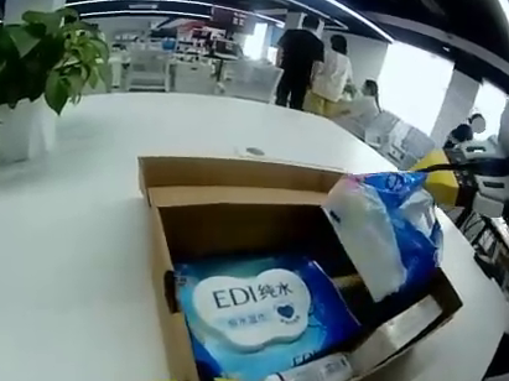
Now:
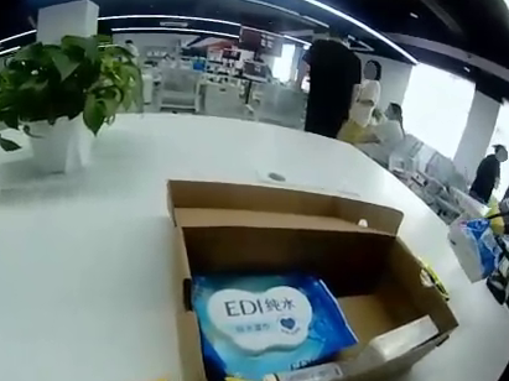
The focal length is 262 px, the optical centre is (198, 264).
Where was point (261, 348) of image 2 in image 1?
[259, 342]
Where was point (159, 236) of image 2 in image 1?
[133, 220]
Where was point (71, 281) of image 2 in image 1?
[37, 279]
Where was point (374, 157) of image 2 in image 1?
[352, 131]
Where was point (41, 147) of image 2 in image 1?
[2, 134]
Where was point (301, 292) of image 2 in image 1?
[296, 274]
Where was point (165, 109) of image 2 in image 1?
[134, 90]
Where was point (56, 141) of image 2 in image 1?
[17, 126]
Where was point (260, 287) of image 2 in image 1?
[251, 272]
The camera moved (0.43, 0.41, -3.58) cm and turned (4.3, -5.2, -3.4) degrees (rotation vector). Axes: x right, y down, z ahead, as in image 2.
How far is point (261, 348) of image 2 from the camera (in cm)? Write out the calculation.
Same point in image 1: (259, 342)
Lens distortion: small
Corrected for the turn = (259, 342) rotated by (-4.3, 5.2, 3.4) degrees = (281, 371)
Shift in y = 371 - 348 = 23 px
Pixels from centre = 371 - 264 = 107 px
Depth = (focal length * move down - pixels from centre * move ahead) / shift = (262 * 0.41 - 107 * (-3.58)) / 23 = (107.42 - (-383.06)) / 23 = 490.48 / 23 = 21.3 cm
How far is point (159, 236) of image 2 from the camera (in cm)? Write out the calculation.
Same point in image 1: (133, 220)
Lens distortion: small
Corrected for the turn = (133, 220) rotated by (-4.3, 5.2, 3.4) degrees = (160, 238)
Shift in y = 238 - 236 = 2 px, too small to triangulate
Depth by eye ≈ 35.8 cm
